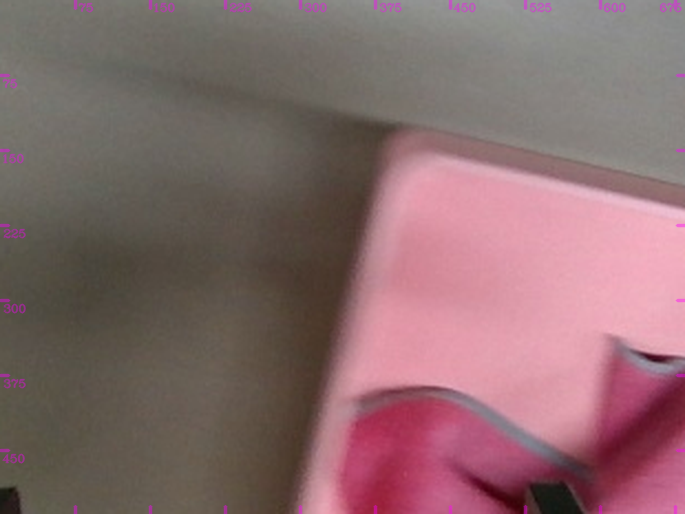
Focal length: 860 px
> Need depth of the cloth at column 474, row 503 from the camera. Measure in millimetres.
approx. 356 mm
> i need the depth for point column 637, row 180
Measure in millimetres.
approx. 341 mm
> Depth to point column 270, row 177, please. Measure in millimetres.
approx. 347 mm
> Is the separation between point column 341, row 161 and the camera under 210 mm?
nope
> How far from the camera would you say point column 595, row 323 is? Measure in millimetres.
approx. 368 mm
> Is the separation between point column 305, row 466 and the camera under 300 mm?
nope
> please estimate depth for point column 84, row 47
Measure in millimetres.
approx. 328 mm
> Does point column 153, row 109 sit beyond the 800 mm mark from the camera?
nope
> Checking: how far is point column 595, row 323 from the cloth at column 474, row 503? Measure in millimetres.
approx. 91 mm
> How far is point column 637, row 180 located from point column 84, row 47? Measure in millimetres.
approx. 225 mm
